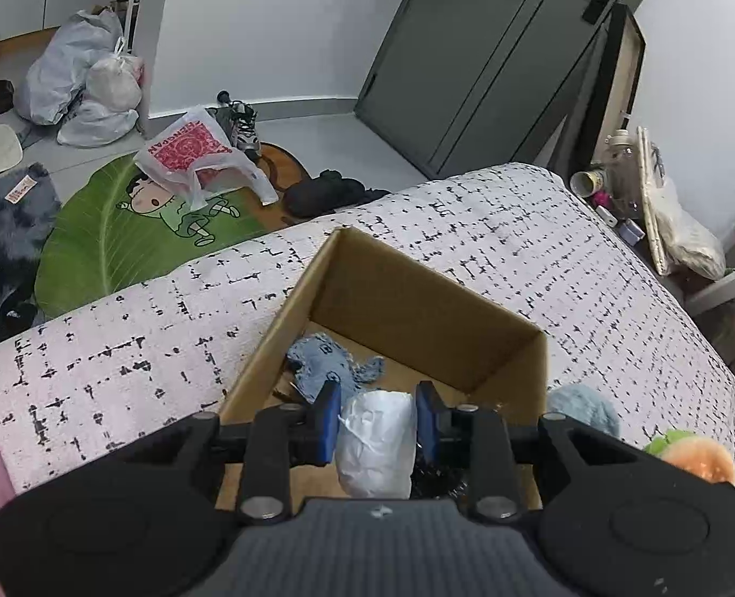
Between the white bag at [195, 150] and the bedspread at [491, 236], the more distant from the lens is the white bag.
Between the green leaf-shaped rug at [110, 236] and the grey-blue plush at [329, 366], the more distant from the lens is the green leaf-shaped rug.
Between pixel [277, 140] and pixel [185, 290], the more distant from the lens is pixel [277, 140].
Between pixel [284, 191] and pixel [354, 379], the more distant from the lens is pixel [284, 191].
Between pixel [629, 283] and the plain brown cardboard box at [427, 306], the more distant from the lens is pixel [629, 283].
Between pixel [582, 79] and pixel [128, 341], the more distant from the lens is pixel [582, 79].
